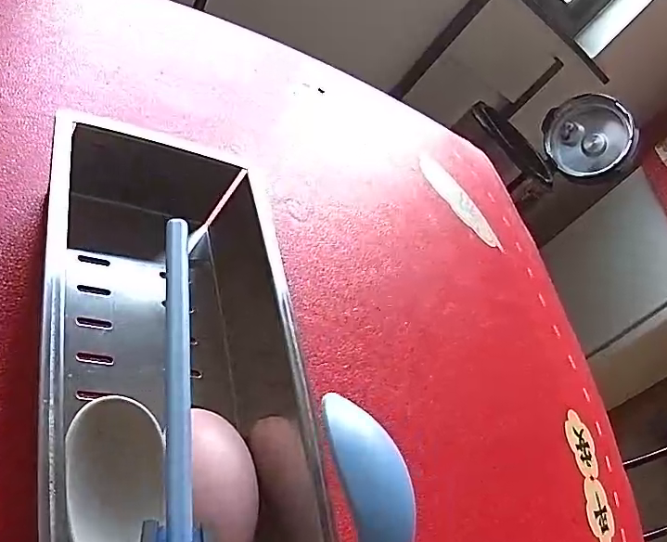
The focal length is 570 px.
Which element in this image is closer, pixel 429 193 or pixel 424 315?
pixel 424 315

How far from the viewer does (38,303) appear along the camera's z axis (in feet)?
0.651

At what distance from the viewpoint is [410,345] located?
1.101ft

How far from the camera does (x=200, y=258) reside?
26.8 cm

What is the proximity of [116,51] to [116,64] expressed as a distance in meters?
0.019

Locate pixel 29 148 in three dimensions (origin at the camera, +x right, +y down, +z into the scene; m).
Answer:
(-0.142, -0.065, 0.246)

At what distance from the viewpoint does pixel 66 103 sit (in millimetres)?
283

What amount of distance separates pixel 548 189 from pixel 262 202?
3.974 ft

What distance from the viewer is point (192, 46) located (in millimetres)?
407

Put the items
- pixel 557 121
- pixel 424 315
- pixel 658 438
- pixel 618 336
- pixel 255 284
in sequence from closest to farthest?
1. pixel 255 284
2. pixel 424 315
3. pixel 557 121
4. pixel 618 336
5. pixel 658 438

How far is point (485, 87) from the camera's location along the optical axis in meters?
1.530

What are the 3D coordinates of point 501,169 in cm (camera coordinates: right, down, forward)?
(39.3, -24.2, 127.3)

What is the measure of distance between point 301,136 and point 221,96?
0.213 ft

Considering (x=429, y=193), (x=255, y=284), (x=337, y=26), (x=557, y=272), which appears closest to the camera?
(x=255, y=284)

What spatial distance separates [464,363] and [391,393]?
0.289 ft

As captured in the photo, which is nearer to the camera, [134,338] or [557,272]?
[134,338]

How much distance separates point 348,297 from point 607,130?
1.367m

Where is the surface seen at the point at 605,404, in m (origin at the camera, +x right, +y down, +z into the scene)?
(1.027, 0.418, 1.906)

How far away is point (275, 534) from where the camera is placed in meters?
0.186

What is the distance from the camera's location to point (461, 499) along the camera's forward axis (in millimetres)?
287

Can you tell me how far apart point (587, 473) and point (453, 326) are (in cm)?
17.3

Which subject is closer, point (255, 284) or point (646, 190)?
point (255, 284)

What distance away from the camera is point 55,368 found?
5.67 inches
